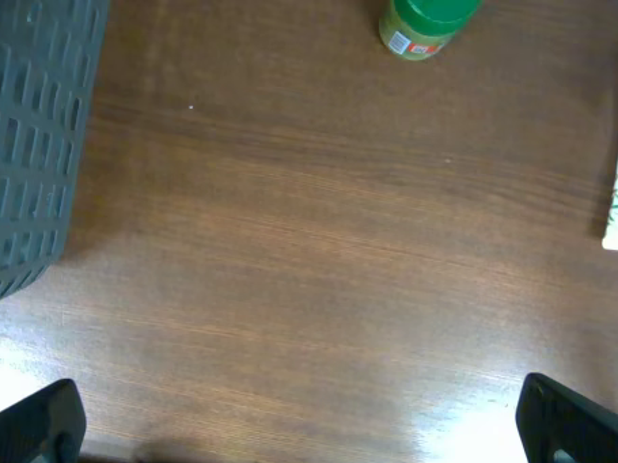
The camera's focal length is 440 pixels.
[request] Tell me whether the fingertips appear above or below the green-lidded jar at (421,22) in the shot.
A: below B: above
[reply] A
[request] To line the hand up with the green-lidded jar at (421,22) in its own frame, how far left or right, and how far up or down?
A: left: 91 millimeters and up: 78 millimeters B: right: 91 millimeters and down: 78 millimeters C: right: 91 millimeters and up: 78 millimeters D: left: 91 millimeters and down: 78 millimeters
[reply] C
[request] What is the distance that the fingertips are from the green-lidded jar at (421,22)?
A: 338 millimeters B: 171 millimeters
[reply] A
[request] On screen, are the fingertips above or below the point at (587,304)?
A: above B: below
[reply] B
